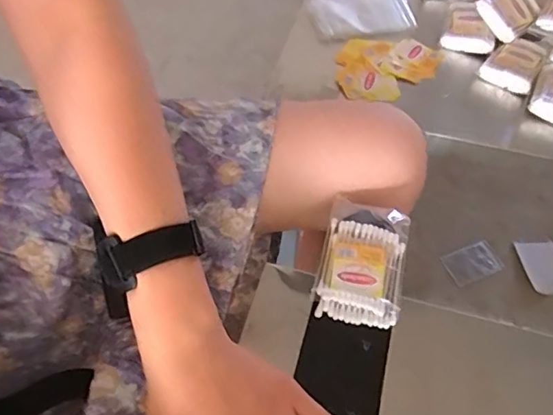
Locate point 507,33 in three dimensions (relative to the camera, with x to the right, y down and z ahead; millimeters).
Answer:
(251, -188, 552)

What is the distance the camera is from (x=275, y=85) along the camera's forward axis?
526mm

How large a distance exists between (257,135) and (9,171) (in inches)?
7.20

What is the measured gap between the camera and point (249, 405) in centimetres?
30.7

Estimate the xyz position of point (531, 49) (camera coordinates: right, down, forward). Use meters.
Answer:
(0.277, -0.172, 0.552)

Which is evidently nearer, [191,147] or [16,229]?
[16,229]

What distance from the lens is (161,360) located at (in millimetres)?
302

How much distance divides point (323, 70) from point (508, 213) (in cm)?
64.9

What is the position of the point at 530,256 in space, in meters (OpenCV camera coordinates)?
(0.482, 0.093, 0.955)

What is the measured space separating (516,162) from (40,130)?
0.965m

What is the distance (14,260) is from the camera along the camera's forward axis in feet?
1.138

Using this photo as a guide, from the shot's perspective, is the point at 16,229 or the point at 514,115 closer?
the point at 16,229

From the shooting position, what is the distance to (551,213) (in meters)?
1.016

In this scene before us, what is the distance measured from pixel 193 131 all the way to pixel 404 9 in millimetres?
349

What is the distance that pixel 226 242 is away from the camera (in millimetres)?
380

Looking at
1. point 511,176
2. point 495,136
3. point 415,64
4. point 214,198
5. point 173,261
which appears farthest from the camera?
point 511,176

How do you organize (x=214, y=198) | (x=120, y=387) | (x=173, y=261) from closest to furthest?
1. (x=173, y=261)
2. (x=120, y=387)
3. (x=214, y=198)

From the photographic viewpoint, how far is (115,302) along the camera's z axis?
0.367 metres

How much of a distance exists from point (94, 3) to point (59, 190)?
0.128m

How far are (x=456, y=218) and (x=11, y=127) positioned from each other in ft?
2.784

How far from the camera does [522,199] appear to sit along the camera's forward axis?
1.031 metres

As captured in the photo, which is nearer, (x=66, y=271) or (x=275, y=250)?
(x=66, y=271)

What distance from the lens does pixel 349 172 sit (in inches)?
16.91
